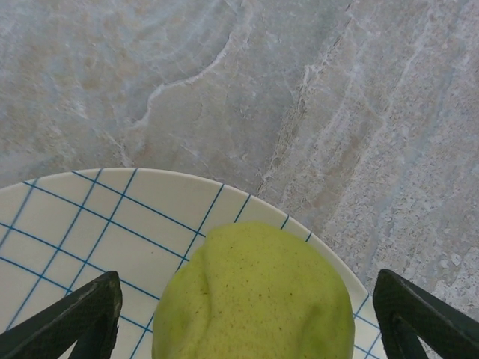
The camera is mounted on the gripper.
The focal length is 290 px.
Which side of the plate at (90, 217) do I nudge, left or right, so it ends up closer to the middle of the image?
left
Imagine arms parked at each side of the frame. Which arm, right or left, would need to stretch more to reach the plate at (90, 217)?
right
